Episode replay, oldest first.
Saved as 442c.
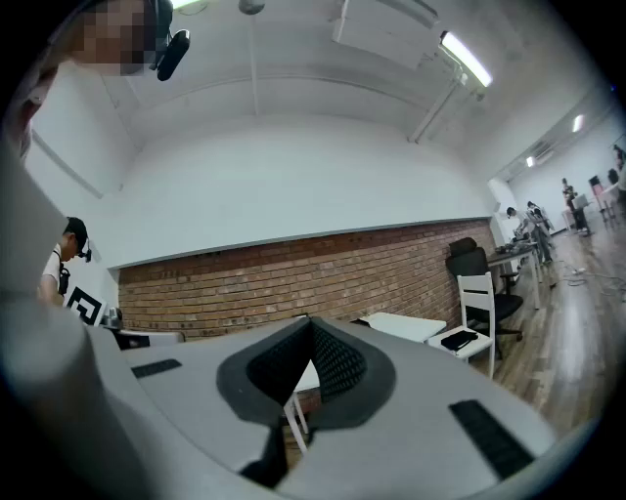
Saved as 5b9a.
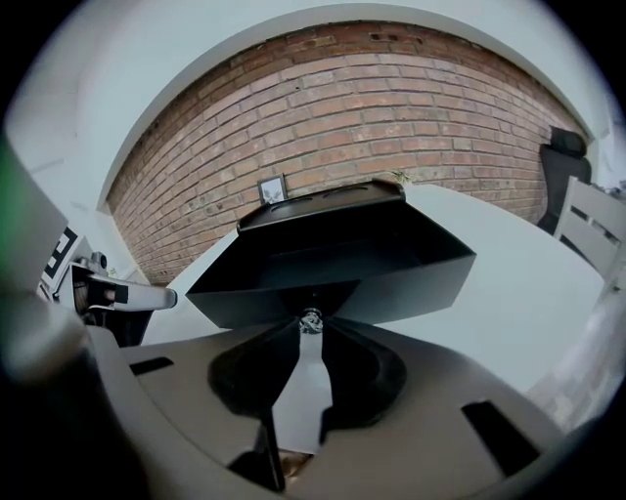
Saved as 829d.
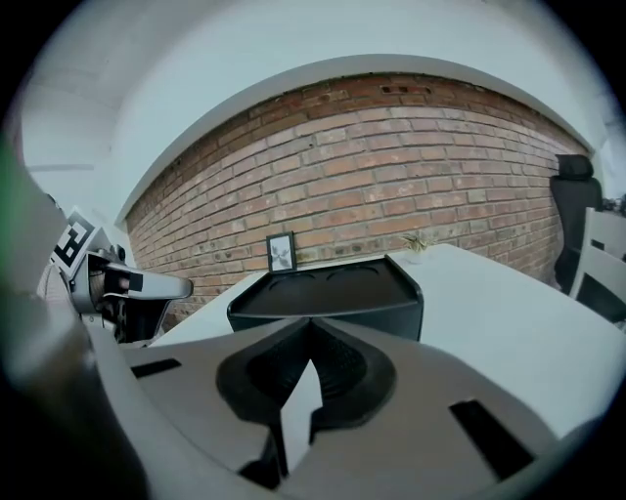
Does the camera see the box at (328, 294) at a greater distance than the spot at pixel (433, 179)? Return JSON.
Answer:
{"estimate": false}
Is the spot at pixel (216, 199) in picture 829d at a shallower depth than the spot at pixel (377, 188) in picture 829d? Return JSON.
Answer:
{"estimate": false}
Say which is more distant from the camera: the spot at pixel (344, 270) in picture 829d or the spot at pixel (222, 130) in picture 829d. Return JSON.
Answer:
{"estimate": "spot at pixel (222, 130) in picture 829d"}
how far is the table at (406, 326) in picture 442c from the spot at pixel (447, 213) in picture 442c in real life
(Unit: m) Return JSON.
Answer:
{"estimate_m": 1.54}
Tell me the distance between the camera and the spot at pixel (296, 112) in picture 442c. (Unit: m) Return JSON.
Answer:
{"estimate_m": 1.47}
